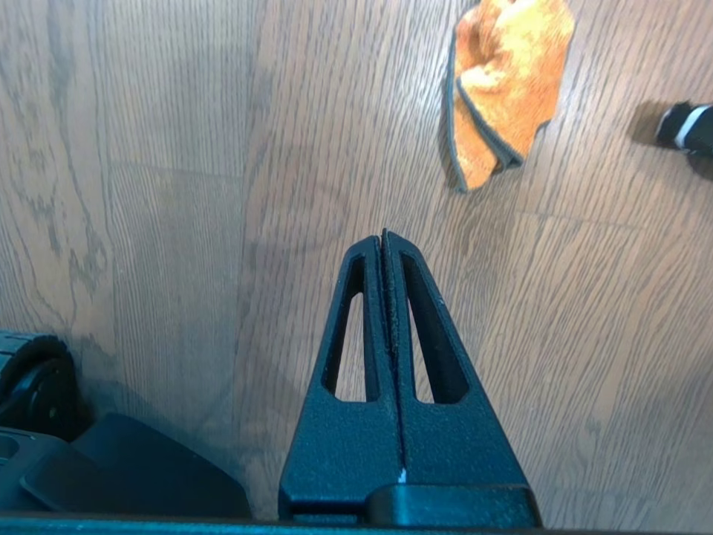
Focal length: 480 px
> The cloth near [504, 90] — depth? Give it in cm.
35.2 cm
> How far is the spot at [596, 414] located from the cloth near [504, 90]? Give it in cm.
36.4 cm
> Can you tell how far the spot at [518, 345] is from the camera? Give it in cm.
49.1 cm
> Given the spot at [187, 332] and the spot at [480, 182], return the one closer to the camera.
the spot at [480, 182]
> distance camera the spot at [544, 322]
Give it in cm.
48.2 cm
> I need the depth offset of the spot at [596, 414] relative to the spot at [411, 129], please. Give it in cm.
10.0 cm
